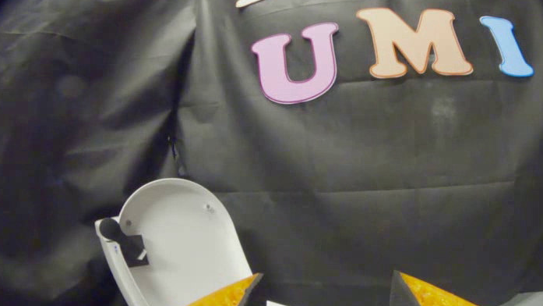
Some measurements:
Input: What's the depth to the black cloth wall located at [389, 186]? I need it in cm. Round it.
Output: 71cm
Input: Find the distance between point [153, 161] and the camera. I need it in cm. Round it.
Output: 89cm
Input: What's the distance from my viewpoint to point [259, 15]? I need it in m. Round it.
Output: 0.92m
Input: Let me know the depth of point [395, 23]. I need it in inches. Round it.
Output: 28in
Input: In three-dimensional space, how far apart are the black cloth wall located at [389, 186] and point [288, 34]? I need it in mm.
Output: 711mm
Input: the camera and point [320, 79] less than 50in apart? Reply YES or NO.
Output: YES
